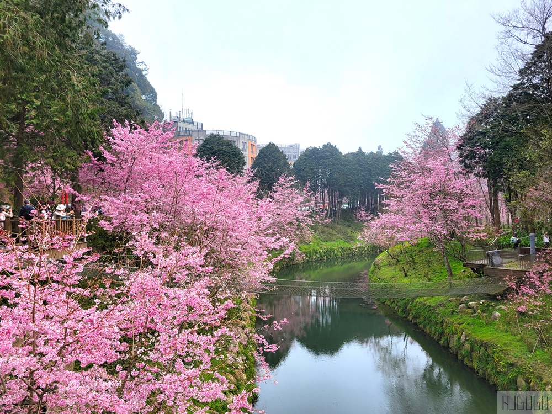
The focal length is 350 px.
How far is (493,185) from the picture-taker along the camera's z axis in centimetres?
1537

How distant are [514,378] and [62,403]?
891 centimetres

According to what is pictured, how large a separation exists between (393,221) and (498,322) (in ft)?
21.9

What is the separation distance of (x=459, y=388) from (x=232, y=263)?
674cm

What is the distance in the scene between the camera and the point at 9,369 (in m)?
2.90

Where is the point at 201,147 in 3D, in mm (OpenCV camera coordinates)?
(-5850, -4641, 27500)

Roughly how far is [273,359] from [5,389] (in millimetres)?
9180

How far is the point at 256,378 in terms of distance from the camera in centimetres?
627

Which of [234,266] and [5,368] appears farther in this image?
[234,266]

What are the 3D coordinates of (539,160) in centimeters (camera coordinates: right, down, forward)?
(802, -142, 1072)

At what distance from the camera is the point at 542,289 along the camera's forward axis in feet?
29.3

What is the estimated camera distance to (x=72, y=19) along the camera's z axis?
936cm

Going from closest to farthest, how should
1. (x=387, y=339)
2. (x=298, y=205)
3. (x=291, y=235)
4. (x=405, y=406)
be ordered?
(x=405, y=406) → (x=387, y=339) → (x=291, y=235) → (x=298, y=205)

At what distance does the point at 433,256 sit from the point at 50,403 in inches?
678

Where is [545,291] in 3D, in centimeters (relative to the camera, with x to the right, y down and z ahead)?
(698, 218, 912)

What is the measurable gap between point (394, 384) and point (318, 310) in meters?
6.98

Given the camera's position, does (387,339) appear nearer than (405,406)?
No

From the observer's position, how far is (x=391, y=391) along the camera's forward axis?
9.35m

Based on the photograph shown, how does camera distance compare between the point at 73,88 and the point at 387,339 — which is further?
the point at 387,339

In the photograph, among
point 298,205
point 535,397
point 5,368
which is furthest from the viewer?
point 298,205

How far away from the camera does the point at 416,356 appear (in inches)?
442

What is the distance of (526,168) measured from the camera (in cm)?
1199

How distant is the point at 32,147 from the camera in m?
9.65
